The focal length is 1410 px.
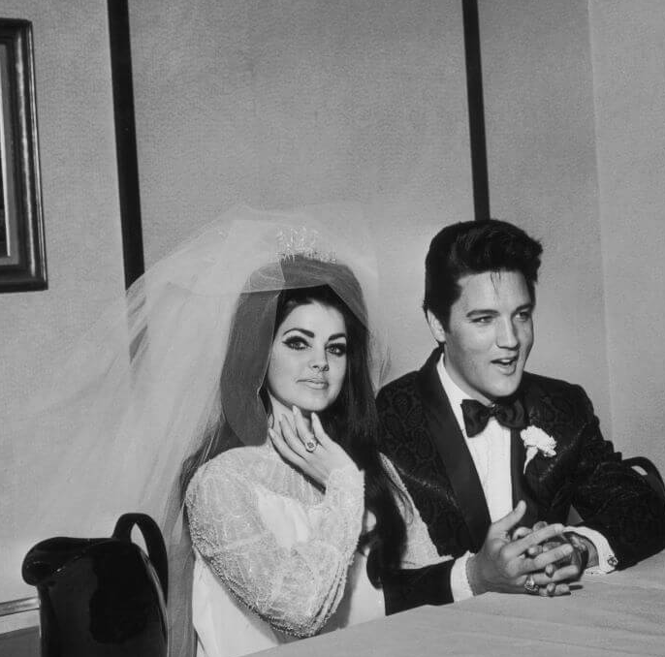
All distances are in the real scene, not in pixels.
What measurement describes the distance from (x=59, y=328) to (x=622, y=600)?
4.56 feet

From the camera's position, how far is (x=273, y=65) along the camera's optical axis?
349cm

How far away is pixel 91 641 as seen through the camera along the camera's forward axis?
1.73 metres

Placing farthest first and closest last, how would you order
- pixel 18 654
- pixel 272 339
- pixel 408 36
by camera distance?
pixel 408 36 > pixel 272 339 > pixel 18 654

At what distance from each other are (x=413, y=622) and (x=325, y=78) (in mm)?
1783

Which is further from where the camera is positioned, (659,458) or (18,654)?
(659,458)

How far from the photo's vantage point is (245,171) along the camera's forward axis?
3.42m

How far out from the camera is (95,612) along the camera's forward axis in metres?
1.72

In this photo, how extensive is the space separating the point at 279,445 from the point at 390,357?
73 cm

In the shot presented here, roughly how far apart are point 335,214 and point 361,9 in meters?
0.56

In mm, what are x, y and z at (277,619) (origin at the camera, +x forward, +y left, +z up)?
(2920, 112, -598)

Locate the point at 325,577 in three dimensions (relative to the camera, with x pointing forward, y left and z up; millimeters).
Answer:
(2931, 14, -514)

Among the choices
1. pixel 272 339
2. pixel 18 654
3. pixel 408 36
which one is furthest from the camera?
pixel 408 36

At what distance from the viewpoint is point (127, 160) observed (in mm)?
3183

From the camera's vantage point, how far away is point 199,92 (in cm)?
333

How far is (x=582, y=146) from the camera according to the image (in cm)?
438

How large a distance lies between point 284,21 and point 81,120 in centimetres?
67

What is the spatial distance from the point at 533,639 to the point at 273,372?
1.19 metres

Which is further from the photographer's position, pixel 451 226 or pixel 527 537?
pixel 451 226

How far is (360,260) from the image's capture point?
3.65 m

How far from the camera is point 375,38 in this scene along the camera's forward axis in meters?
3.75

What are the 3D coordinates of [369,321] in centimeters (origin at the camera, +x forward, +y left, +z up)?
(368, -10, 2)

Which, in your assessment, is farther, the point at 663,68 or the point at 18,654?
the point at 663,68
